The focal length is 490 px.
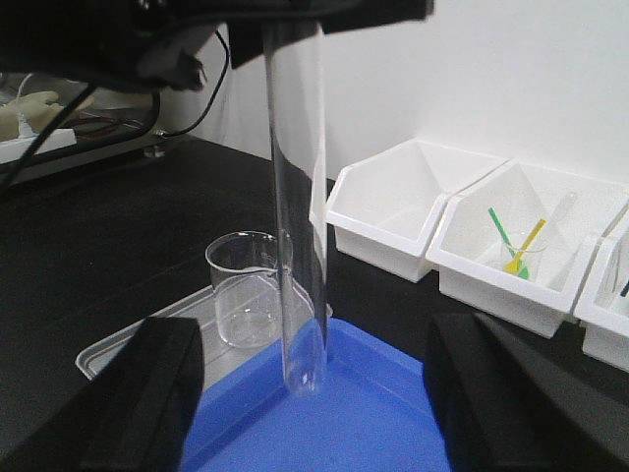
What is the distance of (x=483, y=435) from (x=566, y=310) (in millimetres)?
450

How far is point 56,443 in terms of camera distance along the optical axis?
2.78 inches

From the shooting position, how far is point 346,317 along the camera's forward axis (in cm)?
56.4

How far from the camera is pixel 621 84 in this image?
578mm

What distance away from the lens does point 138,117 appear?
107.5 centimetres

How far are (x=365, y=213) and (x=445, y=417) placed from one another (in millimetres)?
597

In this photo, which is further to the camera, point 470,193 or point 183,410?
point 470,193

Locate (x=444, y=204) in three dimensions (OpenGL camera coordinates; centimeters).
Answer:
(15.0, 1.8, -55.2)

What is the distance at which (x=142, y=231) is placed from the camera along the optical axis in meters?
0.766

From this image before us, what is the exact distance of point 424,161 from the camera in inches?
30.40

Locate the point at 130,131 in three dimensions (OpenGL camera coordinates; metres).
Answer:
(-0.387, 0.189, -1.036)

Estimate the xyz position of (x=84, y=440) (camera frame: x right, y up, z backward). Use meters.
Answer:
(-0.033, -0.032, -0.071)

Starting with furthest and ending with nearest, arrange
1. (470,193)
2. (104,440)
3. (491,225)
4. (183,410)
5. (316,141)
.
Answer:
1. (491,225)
2. (470,193)
3. (316,141)
4. (183,410)
5. (104,440)

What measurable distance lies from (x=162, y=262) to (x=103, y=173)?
0.419 m

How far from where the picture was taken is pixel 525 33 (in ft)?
2.066

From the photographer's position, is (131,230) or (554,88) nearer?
(554,88)

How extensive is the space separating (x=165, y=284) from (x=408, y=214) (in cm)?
37.8

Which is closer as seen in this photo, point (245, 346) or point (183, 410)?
point (183, 410)

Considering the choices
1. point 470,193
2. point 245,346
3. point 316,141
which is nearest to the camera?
point 316,141

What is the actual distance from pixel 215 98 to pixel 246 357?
73.8 centimetres

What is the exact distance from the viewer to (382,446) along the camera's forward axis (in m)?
0.405

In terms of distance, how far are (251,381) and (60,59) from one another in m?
0.333

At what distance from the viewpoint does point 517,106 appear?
66.5cm
